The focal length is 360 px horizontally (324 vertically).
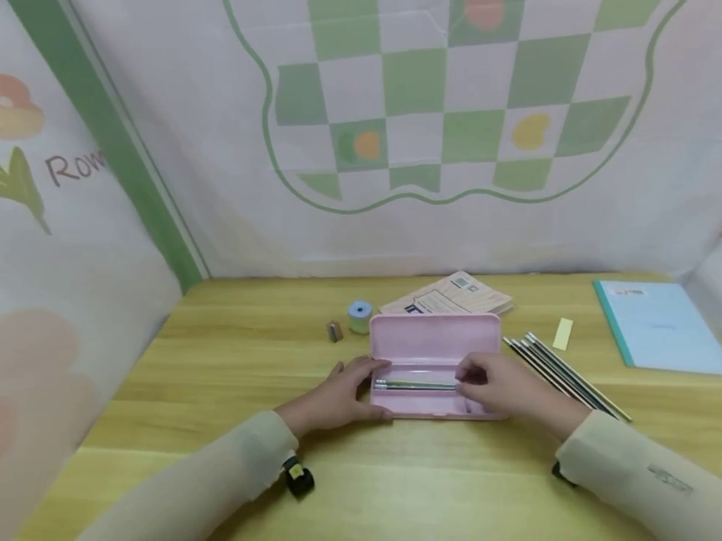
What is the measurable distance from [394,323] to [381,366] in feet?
0.255

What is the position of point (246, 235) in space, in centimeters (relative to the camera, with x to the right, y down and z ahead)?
(-22.1, -7.6, 69.5)

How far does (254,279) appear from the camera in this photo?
828 mm

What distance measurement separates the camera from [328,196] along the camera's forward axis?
2.039 ft

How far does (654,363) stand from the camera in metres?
0.552

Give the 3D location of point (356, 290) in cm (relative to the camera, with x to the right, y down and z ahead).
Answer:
(-1.0, 4.9, 78.4)

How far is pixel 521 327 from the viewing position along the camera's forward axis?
0.633 meters

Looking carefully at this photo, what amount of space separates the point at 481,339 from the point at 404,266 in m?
0.275

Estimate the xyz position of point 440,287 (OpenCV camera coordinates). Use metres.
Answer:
(0.163, 0.038, 0.729)

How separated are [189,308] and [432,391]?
0.527 m

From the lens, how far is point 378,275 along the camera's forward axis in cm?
81.6

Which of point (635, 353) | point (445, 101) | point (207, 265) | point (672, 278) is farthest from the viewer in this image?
point (207, 265)

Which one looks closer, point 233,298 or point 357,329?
point 357,329

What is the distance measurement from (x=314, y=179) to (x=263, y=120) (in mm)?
124

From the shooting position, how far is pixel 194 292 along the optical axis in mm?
798

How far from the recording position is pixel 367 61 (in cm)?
47.6

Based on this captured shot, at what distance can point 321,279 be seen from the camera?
824 mm

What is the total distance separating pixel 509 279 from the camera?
0.743m

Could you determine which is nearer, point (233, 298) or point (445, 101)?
point (445, 101)

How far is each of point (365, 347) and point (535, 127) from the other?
46.7 cm

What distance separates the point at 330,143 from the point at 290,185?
113 millimetres

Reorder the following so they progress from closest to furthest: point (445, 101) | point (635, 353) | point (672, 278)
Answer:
1. point (445, 101)
2. point (635, 353)
3. point (672, 278)
